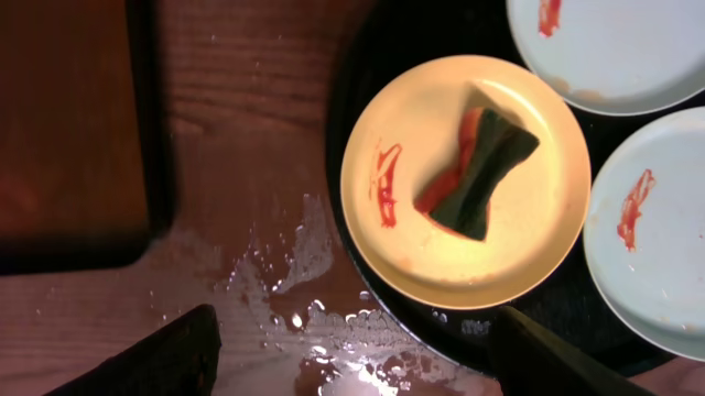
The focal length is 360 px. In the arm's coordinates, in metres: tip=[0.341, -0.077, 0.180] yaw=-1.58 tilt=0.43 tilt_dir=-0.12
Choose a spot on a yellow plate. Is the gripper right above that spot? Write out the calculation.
Yellow plate: at (456, 273)
Spot straight below the gripper: (342, 236)
Error right in the image ≈ 0.090 m
Error up in the image ≈ -0.031 m
Image right, in the arm's axes = (cos(yaw), sin(yaw)) = (cos(-1.58), sin(-1.58)) = (-0.009, -1.000)
Image up, in the arm's axes = (-sin(yaw), cos(yaw)) = (1.000, -0.009)
Move = error right × image right + error up × image up = 0.090 × (-0.009, -1.000) + (-0.031) × (1.000, -0.009) = (-0.032, -0.090) m
Goal = tip + move = (0.341, -0.077) + (-0.032, -0.090) = (0.309, -0.167) m
Distance to move = √((-0.032)² + (-0.090)²) = 0.096 m
Lined up (within 0.02 m)? 0.096 ≥ 0.02, so no
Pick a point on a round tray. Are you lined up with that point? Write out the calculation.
Round tray: at (416, 31)
Spot straight below the gripper: (342, 236)
Error right in the image ≈ 0.055 m
Error up in the image ≈ 0.156 m
Image right, in the arm's axes = (cos(yaw), sin(yaw)) = (cos(-1.58), sin(-1.58)) = (-0.009, -1.000)
Image up, in the arm's axes = (-sin(yaw), cos(yaw)) = (1.000, -0.009)
Move = error right × image right + error up × image up = 0.055 × (-0.009, -1.000) + 0.156 × (1.000, -0.009) = (0.156, -0.056) m
Goal = tip + move = (0.341, -0.077) + (0.156, -0.056) = (0.497, -0.133) m
Distance to move = √(0.156² + (-0.056)²) = 0.166 m
Lined up (within 0.02 m)? 0.166 ≥ 0.02, so no
